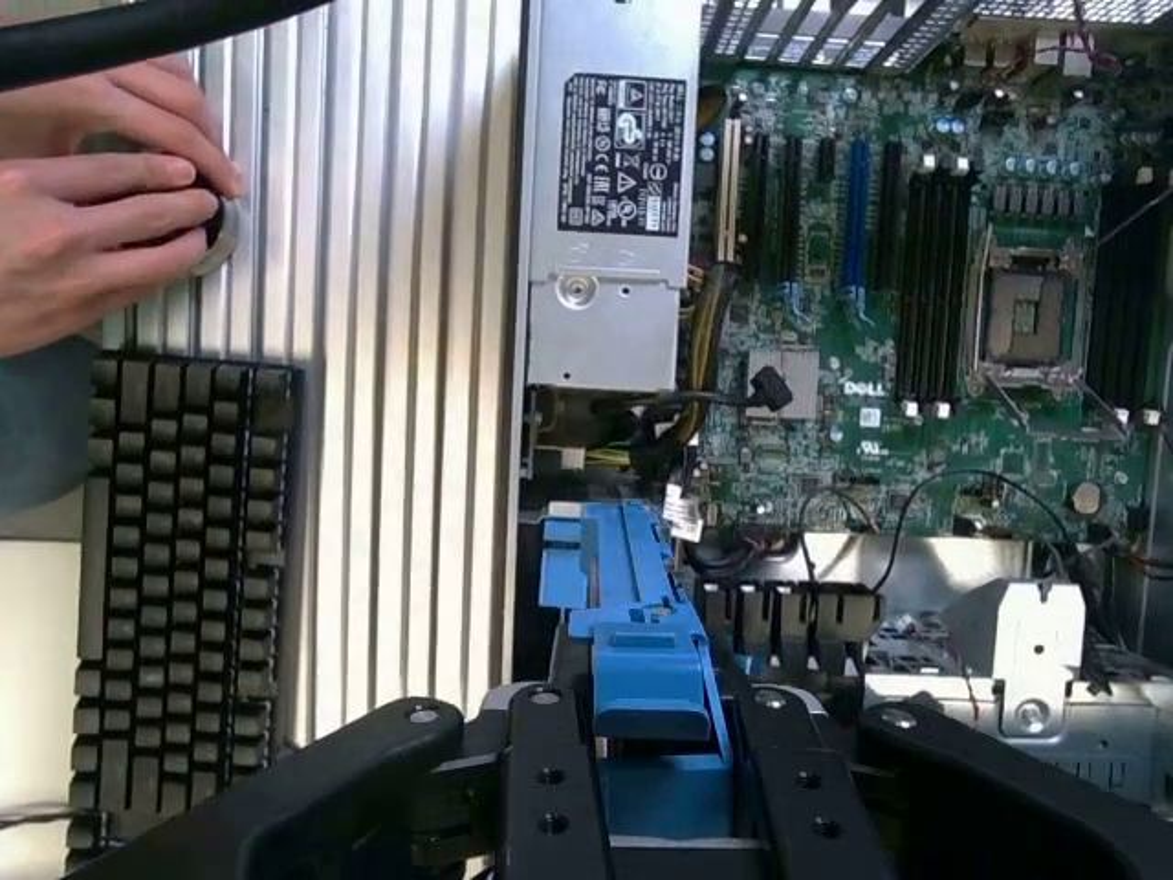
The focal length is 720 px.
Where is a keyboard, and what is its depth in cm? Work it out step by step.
Pixel: (186, 521)
Opposite edges: (78, 609), (278, 623)
Size in the image = sqrt((278 - 78)**2 + (623 - 609)**2) = 200 px
True size ~ 12.2 cm
Depth = focal length * true size / size in the image = 720 * 12.2 / 200 = 43.9 cm
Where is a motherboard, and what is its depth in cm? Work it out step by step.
Pixel: (946, 297)
Opposite edges: (922, 480), (934, 69)
Size in the image = sqrt((934 - 922)**2 + (480 - 69)**2) = 411 px
True size ~ 25.7 cm
Depth = focal length * true size / size in the image = 720 * 25.7 / 411 = 45.0 cm
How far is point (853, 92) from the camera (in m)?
0.443
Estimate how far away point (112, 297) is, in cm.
38.0
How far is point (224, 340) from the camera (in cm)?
46.3
